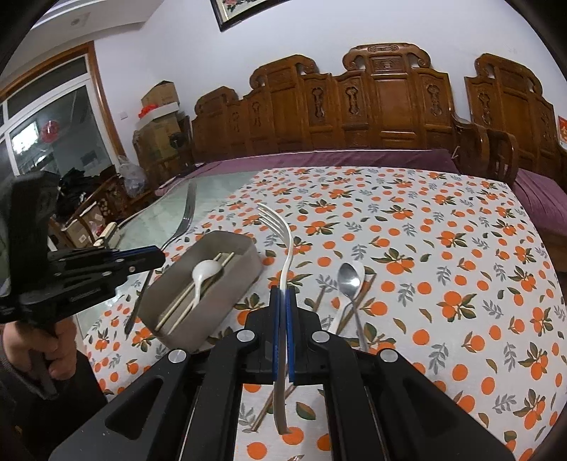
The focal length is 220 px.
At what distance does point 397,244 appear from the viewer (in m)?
0.319

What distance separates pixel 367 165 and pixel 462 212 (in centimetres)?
63.0

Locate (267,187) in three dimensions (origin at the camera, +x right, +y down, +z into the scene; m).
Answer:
(-0.045, -0.153, 0.638)

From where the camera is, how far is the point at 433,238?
305 millimetres

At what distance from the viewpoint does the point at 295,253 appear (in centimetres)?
36.7

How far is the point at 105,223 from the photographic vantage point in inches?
40.25

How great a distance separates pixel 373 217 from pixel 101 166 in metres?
2.524

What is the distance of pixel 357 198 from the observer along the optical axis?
46.4 cm

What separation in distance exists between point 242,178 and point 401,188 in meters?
0.555

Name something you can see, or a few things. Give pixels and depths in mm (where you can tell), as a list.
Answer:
- orange-print tablecloth (442, 248): 280 mm
- white plastic fork (288, 249)
- steel spoon (349, 279): 283 mm
- tray (245, 262): 311 mm

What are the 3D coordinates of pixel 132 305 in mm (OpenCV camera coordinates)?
(-307, 135, 355)

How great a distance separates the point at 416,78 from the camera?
29.99 inches

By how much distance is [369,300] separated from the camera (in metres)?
0.255

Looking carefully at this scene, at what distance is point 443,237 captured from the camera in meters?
0.299

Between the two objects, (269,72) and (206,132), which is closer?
(269,72)

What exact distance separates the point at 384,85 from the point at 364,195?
944 millimetres

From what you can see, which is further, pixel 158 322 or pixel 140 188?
pixel 140 188

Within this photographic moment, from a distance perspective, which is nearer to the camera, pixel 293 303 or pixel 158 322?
pixel 293 303
